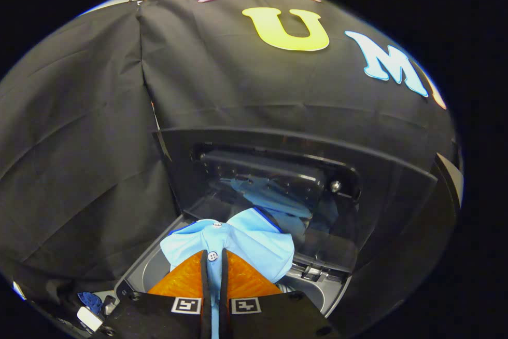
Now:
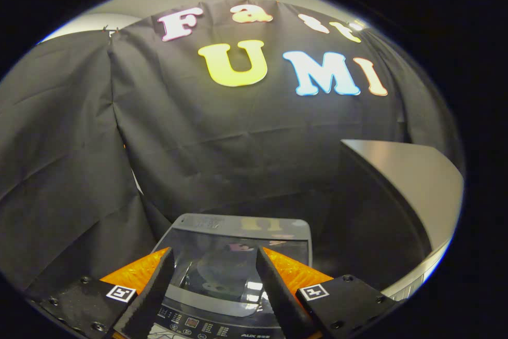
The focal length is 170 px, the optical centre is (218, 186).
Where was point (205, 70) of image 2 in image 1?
[251, 30]
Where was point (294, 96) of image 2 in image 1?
[362, 75]
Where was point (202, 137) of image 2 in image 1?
[247, 100]
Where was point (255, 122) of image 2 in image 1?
[313, 93]
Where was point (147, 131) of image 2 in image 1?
[181, 88]
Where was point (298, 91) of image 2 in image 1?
[367, 71]
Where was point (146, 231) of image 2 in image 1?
[167, 199]
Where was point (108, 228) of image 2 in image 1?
[125, 193]
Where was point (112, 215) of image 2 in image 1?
[131, 179]
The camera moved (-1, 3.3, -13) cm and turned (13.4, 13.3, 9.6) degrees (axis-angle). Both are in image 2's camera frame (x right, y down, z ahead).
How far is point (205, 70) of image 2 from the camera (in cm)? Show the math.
In image 1: (251, 30)
Lens distortion: too large to triangulate
Depth by eye: about 63.9 cm
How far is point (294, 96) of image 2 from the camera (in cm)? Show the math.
In image 1: (362, 75)
Lens distortion: too large to triangulate
Depth by eye: about 64.1 cm
